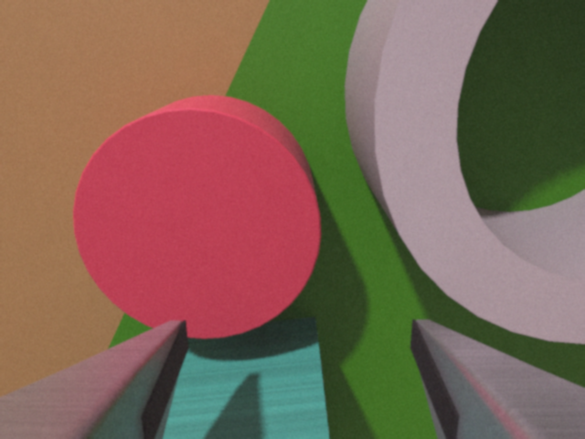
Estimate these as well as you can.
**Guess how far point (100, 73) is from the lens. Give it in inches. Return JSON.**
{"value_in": 5.3}

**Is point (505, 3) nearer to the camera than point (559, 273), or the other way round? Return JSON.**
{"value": "point (559, 273)"}

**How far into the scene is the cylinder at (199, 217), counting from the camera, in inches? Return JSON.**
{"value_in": 4.5}

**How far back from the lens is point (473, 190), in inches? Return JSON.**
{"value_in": 5.8}

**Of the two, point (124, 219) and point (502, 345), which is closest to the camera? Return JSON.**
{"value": "point (124, 219)"}

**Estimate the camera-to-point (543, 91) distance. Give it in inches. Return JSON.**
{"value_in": 5.4}

